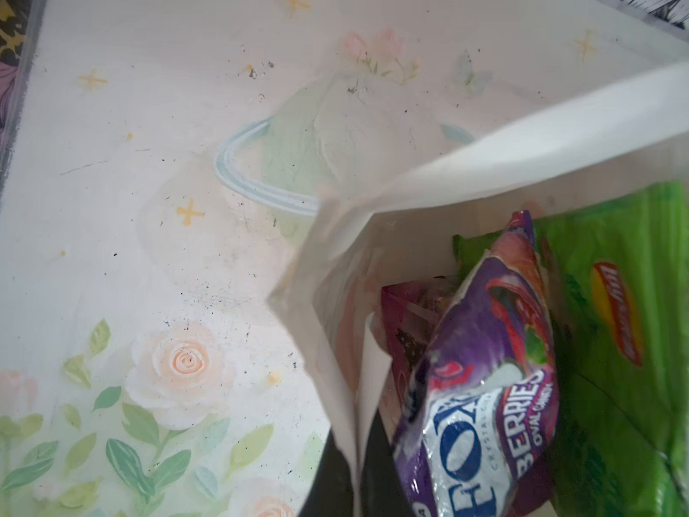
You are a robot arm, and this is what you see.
Euclidean the surface at column 670, row 39–the surface at column 115, row 433 = 73.6 cm.
sensor-to-surface at column 115, row 433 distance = 29.0 cm.
spatial distance the surface at column 160, row 119 to the surface at column 172, row 149 = 2.7 cm.
closer to viewer the surface at column 670, row 39 vs the surface at column 160, row 119 = The surface at column 160, row 119.
the surface at column 96, row 399 distance from viewpoint = 28.6 cm.
sensor-to-surface at column 272, row 379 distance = 30.2 cm.
range to the surface at column 297, row 257 = 29.4 cm.
